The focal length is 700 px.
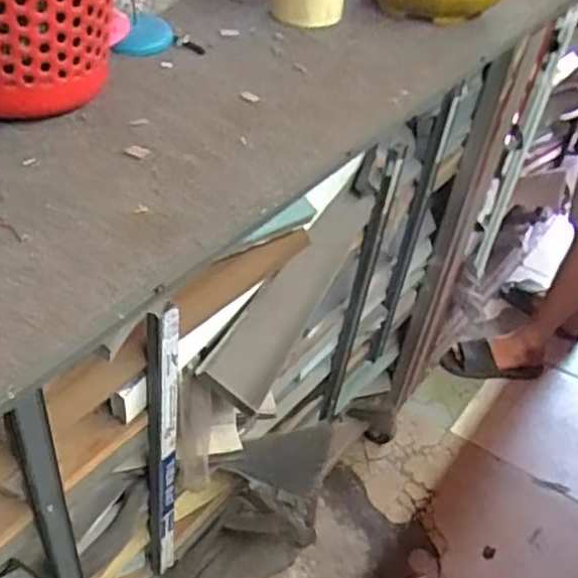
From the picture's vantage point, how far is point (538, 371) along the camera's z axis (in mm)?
1870

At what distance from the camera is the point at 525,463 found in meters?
1.69

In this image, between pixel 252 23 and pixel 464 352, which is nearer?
pixel 252 23

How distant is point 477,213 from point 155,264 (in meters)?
0.97

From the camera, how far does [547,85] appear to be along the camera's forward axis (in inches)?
55.20

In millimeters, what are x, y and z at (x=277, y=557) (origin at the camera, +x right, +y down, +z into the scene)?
(-21, 502, 1284)

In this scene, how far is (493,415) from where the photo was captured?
5.878 feet

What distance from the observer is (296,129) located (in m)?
0.71

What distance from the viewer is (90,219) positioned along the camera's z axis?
563 mm

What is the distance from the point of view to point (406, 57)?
904mm

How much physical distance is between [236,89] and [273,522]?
2.497 ft

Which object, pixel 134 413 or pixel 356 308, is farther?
pixel 356 308

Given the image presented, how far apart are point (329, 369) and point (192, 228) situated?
60.1 centimetres

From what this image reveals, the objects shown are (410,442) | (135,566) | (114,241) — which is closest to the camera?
(114,241)

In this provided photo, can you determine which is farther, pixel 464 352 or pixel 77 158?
pixel 464 352

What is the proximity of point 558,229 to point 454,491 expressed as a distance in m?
0.94

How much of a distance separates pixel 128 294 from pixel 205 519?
0.59 meters

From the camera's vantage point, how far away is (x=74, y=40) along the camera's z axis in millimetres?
627

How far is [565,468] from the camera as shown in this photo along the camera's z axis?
168.9cm

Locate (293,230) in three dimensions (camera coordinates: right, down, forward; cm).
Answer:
(0.4, -6.5, 80.8)

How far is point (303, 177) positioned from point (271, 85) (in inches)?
7.04

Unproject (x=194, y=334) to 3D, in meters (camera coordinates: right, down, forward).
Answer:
(-0.099, 0.048, 0.730)

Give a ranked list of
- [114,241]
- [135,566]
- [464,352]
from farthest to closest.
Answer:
[464,352], [135,566], [114,241]
